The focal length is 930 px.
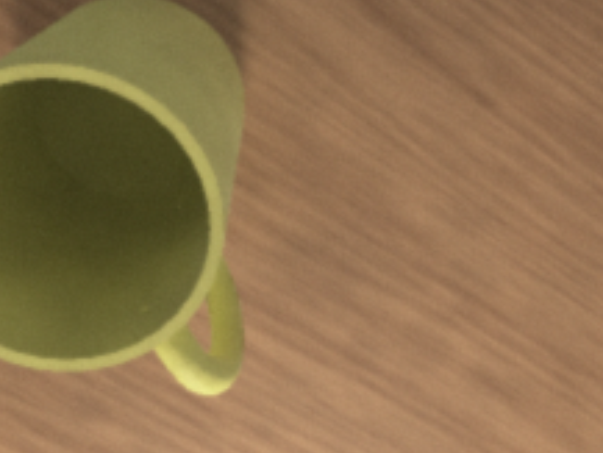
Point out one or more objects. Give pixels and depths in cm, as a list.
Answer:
- mug [84,195]: 30.9 cm

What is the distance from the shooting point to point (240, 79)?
30.5cm

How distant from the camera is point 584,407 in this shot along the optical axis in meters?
0.36

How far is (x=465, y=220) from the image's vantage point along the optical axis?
12.94 inches

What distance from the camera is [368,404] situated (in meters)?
0.35

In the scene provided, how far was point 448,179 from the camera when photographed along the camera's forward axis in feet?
1.06

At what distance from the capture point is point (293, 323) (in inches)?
13.47

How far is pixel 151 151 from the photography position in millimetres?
313
